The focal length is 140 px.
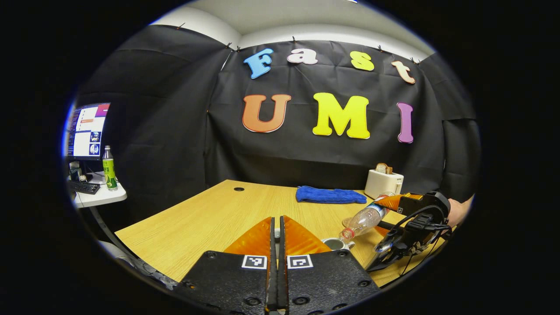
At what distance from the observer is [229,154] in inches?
33.52

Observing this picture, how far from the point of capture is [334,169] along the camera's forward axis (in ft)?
2.332

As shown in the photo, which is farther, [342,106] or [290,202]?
[342,106]

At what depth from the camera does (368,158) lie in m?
0.658

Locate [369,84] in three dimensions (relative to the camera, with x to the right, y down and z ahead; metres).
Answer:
(0.589, -0.559, 0.628)

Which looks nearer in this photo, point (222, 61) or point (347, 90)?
point (347, 90)

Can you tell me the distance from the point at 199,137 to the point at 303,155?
26.38 inches

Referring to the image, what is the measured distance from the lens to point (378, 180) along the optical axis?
1.797ft

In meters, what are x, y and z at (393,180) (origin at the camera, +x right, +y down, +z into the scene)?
(0.503, 0.100, 0.454)

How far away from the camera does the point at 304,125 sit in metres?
0.750

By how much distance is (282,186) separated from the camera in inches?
31.19

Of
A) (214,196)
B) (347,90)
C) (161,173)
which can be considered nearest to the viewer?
(214,196)

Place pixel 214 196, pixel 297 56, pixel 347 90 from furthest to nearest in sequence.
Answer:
pixel 297 56
pixel 347 90
pixel 214 196

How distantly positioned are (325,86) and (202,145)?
0.896m

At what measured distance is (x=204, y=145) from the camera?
33.20 inches

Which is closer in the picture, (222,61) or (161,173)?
(161,173)

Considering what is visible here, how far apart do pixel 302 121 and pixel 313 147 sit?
0.178m

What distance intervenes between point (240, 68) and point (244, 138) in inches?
26.19

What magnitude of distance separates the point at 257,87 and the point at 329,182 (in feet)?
2.718

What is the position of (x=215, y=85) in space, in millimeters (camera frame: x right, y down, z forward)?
(-474, -650, 833)

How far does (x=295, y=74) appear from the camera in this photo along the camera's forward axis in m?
0.768

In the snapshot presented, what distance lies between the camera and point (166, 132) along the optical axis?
589 millimetres

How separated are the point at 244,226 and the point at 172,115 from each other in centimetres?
78.1
